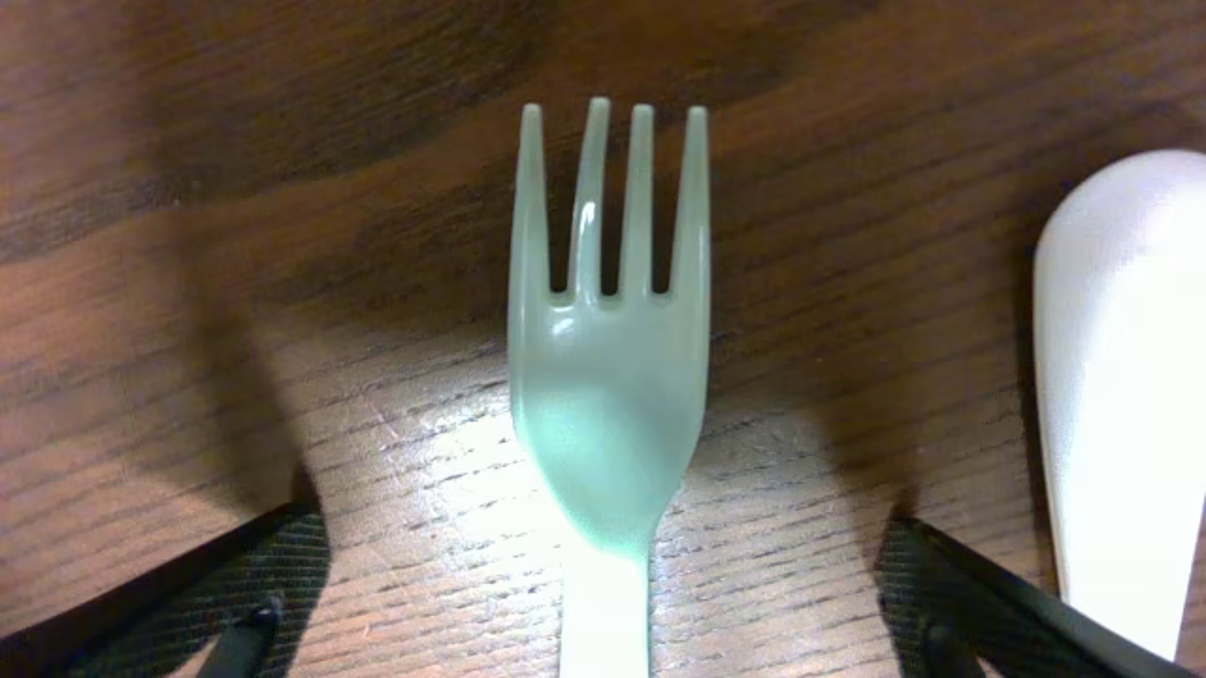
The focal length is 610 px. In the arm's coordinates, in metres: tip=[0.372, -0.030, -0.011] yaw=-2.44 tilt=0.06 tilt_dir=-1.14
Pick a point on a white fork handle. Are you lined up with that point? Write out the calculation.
White fork handle: pixel (605, 594)
Where the gripper would land: (596, 559)
Error right in the picture: about 0.001 m
Error up in the picture: about -0.009 m
Picture right, in the arm's axes = (cos(yaw), sin(yaw)) = (cos(-2.44), sin(-2.44)) = (-0.764, -0.645)
Picture up, in the arm's axes = (-sin(yaw), cos(yaw)) = (0.645, -0.764)
Move = error right * picture right + error up * picture up = 0.001 * (-0.764, -0.645) + (-0.009) * (0.645, -0.764) = (-0.007, 0.006) m
New position = tip + move = (0.372, -0.030) + (-0.007, 0.006) = (0.365, -0.024) m
Distance to move = sqrt((-0.007)^2 + 0.006^2) = 0.009 m
Lined up (within 0.02 m)? 0.009 < 0.02, so yes
